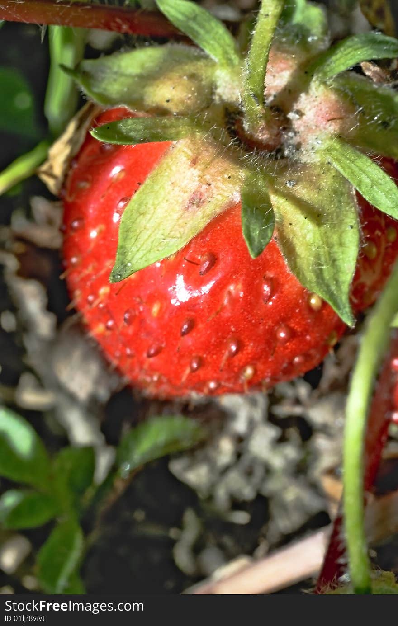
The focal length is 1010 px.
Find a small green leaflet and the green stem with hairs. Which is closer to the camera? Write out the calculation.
Small green leaflet: pixel (318, 231), depth ≈ 8.3 cm
Green stem with hairs: pixel (58, 78), depth ≈ 10.6 cm
Compare the depths: 8.3 < 10.6
Closer: small green leaflet
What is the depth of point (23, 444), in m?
0.106
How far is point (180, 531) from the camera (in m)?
0.124
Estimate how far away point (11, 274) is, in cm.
11.9
